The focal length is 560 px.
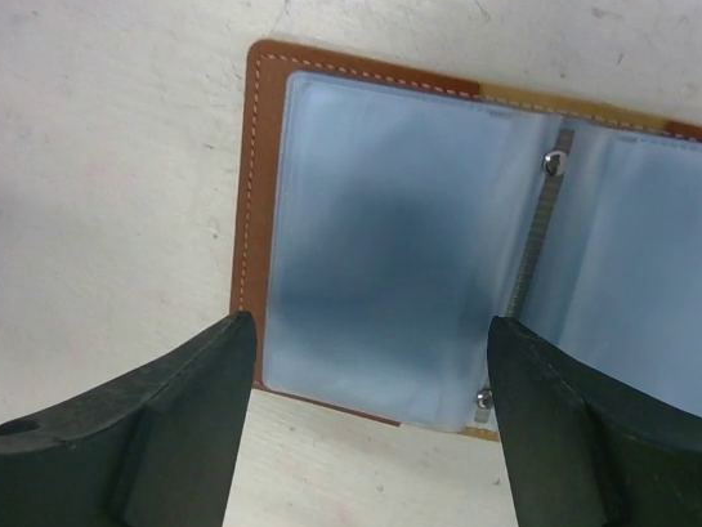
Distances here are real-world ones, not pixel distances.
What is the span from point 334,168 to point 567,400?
8.4cm

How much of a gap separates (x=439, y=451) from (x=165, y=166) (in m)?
0.123

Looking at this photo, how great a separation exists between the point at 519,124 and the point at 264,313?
9.2cm

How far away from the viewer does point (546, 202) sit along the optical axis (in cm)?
13.8

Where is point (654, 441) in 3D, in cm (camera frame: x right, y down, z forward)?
(3.5, 2.0, 6.2)

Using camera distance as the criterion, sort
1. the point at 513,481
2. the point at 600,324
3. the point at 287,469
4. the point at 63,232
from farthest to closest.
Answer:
the point at 287,469, the point at 63,232, the point at 600,324, the point at 513,481

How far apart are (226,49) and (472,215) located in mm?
76

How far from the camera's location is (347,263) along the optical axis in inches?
6.06

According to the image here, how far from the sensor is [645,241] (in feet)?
0.441

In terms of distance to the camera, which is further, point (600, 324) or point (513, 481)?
point (600, 324)

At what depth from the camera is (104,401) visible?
3.46 inches

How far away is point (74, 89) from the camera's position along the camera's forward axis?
0.158 metres

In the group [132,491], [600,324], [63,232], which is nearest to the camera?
[132,491]

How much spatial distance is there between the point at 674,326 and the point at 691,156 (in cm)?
4.5

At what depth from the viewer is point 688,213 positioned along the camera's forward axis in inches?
5.12

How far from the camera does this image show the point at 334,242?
153mm

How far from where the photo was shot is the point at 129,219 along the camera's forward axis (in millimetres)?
172

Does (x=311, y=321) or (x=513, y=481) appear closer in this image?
(x=513, y=481)

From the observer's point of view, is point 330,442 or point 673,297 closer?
point 673,297

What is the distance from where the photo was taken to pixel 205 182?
161mm

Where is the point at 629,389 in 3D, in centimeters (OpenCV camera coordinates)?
(4.7, 2.1, 9.1)

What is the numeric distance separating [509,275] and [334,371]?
59mm

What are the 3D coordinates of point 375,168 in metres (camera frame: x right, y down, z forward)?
(0.006, -0.024, 0.142)
